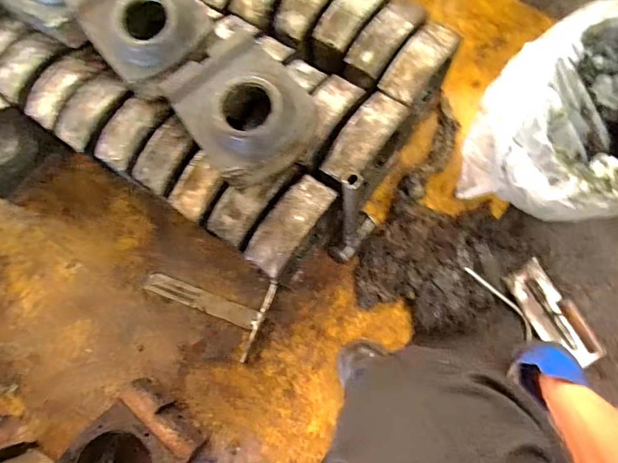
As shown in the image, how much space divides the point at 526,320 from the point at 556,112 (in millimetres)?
354

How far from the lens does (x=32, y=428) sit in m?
0.686

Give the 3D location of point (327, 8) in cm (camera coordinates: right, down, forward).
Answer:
(3.2, -38.6, 66.5)

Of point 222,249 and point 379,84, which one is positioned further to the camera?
point 222,249

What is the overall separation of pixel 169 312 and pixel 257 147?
1.290ft

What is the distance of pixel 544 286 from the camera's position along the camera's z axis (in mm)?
688

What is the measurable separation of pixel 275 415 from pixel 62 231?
556mm

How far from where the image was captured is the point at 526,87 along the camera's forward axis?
1.987ft

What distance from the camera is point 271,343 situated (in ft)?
2.285

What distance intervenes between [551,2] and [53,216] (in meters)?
1.234

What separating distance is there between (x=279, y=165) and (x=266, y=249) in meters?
0.122

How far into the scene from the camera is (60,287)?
0.749 metres

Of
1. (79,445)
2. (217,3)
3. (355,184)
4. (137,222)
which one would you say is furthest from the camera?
(137,222)

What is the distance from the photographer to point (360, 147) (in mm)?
581

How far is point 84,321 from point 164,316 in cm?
15.2

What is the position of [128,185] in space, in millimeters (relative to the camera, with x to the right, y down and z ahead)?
(-368, -94, 784)

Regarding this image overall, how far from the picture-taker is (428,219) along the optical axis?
2.367 feet

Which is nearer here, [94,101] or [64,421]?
[94,101]

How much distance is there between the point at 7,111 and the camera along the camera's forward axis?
0.684m

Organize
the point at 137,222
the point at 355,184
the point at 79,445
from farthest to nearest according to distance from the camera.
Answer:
1. the point at 137,222
2. the point at 79,445
3. the point at 355,184

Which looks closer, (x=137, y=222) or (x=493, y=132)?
(x=493, y=132)

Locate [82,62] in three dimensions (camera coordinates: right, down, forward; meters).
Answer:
(-0.385, -0.287, 0.653)

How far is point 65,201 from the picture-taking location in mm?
789
